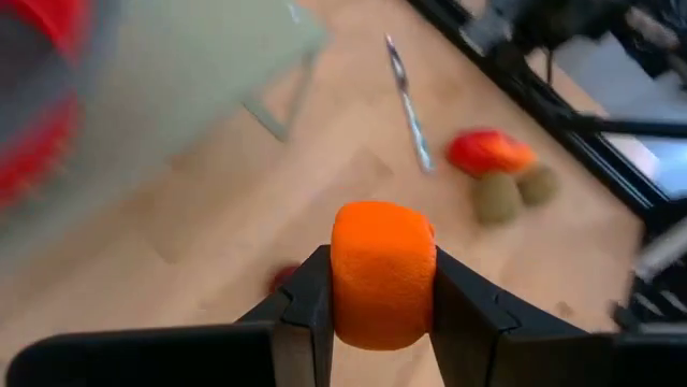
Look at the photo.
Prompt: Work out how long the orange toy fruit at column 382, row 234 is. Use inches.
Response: 1.5 inches

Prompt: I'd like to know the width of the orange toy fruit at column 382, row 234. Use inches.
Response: 1.0 inches

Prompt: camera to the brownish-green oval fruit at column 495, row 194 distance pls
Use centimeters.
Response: 43.9 centimeters

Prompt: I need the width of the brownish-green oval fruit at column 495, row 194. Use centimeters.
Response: 5.4 centimeters

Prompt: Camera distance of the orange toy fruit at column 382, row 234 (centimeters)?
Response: 9.0 centimeters

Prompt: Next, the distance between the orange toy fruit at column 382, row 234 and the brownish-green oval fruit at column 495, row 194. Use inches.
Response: 15.5 inches

